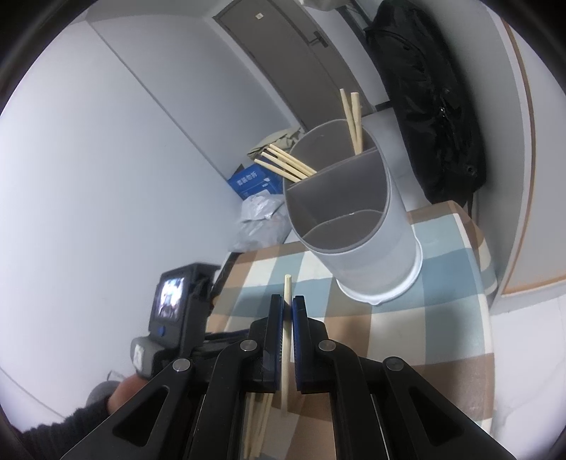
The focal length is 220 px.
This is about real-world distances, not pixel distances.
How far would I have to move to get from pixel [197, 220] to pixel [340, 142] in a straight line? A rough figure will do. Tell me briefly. It's about 42 inches.
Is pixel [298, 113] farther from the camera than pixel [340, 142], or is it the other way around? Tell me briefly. I'd go with pixel [298, 113].
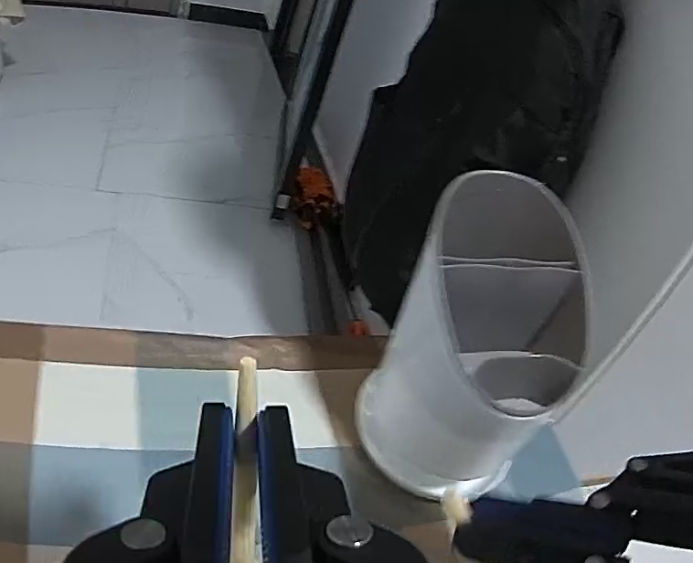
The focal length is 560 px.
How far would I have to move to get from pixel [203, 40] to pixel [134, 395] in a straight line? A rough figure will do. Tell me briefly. It's about 74 inches.
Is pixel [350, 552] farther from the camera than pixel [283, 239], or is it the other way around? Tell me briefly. I'd go with pixel [283, 239].
